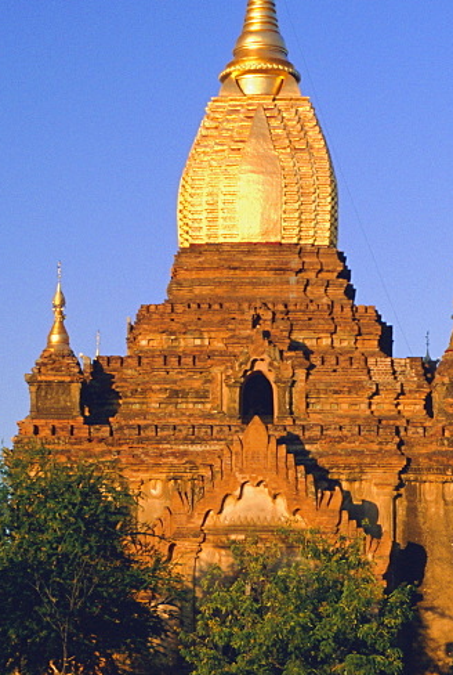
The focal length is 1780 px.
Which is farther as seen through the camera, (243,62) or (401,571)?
(243,62)

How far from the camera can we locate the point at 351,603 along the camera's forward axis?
30664 mm

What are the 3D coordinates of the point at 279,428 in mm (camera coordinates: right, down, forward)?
(1159, 1970, 38816)

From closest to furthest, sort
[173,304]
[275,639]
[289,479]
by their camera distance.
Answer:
1. [275,639]
2. [289,479]
3. [173,304]

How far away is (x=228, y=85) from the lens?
49.2 m

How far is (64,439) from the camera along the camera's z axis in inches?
1552

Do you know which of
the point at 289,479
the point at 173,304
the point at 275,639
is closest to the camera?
the point at 275,639

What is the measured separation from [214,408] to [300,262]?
19.5 ft

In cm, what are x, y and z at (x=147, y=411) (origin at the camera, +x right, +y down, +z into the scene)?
(-183, 170, 4108)

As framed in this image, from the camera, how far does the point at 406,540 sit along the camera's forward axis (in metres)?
38.3

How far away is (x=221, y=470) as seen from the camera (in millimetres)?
35539

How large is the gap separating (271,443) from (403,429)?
4959 millimetres

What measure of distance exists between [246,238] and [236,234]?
274 mm

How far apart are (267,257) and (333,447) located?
7.87 m

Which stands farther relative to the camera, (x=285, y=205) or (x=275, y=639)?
(x=285, y=205)

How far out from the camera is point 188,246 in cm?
4606

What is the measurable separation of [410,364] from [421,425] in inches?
112

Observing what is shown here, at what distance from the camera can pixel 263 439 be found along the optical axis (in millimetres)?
35500

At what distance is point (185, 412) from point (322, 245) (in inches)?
298

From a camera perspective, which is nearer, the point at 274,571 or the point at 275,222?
the point at 274,571

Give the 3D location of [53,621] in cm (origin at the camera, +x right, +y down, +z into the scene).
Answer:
(-285, 467, 2919)

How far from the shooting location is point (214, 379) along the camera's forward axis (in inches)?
1606

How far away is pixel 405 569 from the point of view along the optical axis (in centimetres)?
3786
